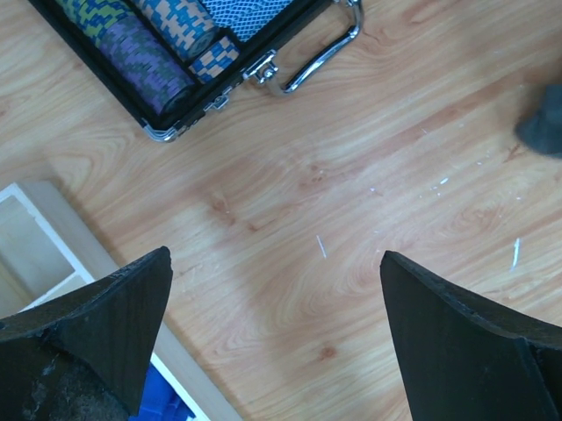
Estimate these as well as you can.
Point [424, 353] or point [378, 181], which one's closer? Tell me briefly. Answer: Going with point [424, 353].
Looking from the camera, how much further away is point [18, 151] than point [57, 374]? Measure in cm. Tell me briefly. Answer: Looks like 24.9 cm.
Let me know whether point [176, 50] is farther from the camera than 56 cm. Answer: nope
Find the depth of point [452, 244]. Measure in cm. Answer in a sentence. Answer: Its depth is about 36.7 cm.
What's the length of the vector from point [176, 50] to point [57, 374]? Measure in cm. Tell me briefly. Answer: 27.1 cm
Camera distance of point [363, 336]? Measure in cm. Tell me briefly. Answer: Looks like 36.7 cm.
